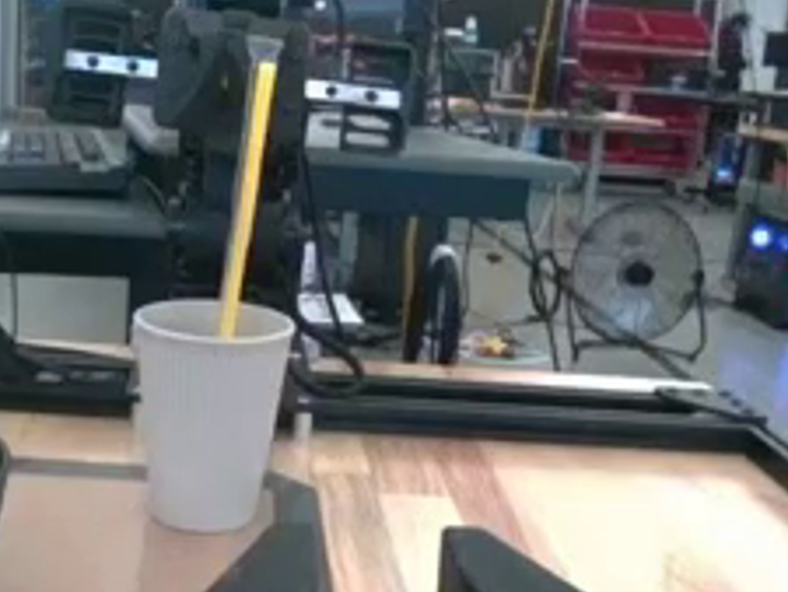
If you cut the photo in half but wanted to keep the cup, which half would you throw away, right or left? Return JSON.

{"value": "right"}

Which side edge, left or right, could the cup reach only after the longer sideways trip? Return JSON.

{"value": "right"}

